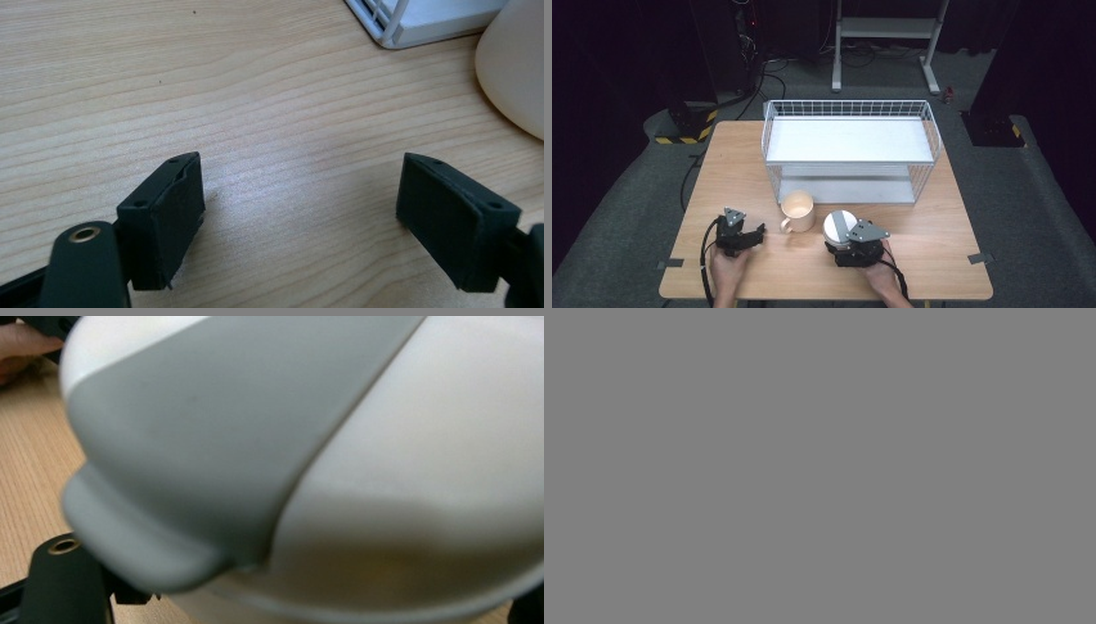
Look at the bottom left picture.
**Which is nearer in depth, pixel [16, 364] or pixel [58, 472]?**
Pixel [58, 472]

**Any idea how far pixel [30, 397] is from pixel [58, 472]? Use cm. Round it.**
10cm

**I want to know how far pixel [44, 488] is from the camera. Use cm. Round it.**
17cm

**What is the true 3D distance from pixel [44, 353] to pixel [17, 378]? Use cm. Round it.**
5cm

